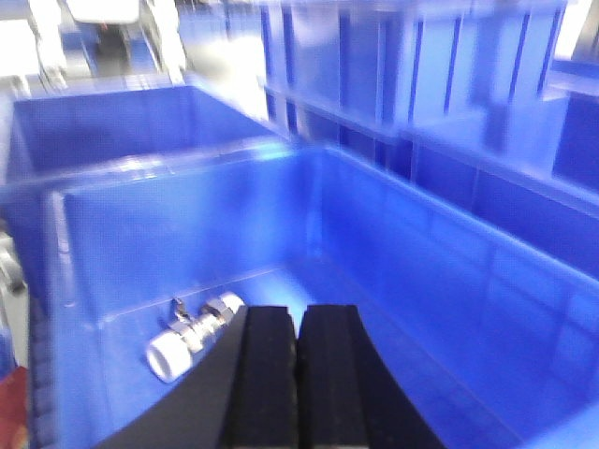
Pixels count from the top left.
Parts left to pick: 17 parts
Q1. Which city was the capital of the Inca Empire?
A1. Cusco was the capital of the Inca Empire.

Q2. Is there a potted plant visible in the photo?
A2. No, there is not.

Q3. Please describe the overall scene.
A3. A dark gripper is positioned over an open blue bin that holds a small white and metallic part. Further blue bins stand behind and beside it, and the background is bright and blurred.

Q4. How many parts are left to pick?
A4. 17 parts.

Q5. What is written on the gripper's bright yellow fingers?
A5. The gripper's fingers are black, not yellow.

Q6. Is the point near (192, 335) farther from the camera than the blue box near (487, 253), or is it the other way around?
A6. The point near (192, 335)

Q7. Of the two, pixel (580, 324) and pixel (541, 77), which one is farther back?
A7. Pixel (541, 77)

